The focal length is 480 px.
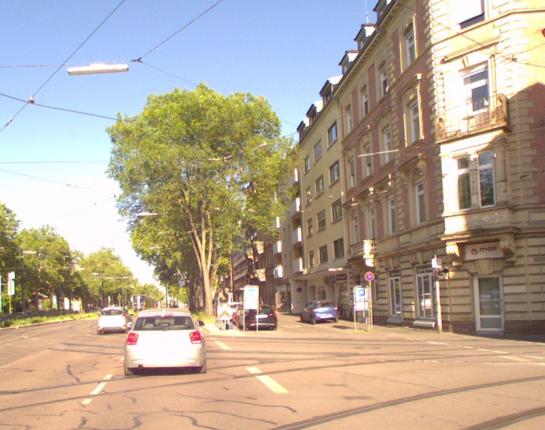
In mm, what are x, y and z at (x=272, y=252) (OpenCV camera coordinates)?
(-468, 4613, 61054)

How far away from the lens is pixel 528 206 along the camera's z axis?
20653 millimetres

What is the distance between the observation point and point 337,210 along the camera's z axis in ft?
122

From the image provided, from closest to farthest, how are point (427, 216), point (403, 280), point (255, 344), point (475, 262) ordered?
point (255, 344) < point (475, 262) < point (427, 216) < point (403, 280)

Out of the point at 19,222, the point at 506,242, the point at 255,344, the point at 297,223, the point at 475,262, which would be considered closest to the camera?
the point at 255,344

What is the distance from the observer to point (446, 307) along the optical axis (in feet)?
71.9

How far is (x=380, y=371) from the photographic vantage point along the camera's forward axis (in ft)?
32.9

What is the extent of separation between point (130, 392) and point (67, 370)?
342cm

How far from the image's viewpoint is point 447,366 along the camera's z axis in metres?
10.8

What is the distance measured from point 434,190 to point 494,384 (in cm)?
1542

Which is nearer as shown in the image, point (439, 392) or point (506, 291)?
point (439, 392)

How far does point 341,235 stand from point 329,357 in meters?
23.6

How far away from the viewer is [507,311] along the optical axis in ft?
67.4

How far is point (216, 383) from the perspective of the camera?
27.7 feet

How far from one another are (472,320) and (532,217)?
4380 mm

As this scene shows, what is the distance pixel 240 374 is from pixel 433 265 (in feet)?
45.6

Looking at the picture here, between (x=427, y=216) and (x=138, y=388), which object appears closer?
(x=138, y=388)

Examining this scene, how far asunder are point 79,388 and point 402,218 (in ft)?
68.4

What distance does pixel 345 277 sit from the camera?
1340 inches

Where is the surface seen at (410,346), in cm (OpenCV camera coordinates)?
(400, 399, 1522)

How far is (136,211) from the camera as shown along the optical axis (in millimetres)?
37407

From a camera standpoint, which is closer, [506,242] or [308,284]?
[506,242]

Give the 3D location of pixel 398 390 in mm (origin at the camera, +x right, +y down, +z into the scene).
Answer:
(1941, 2777, 7863)
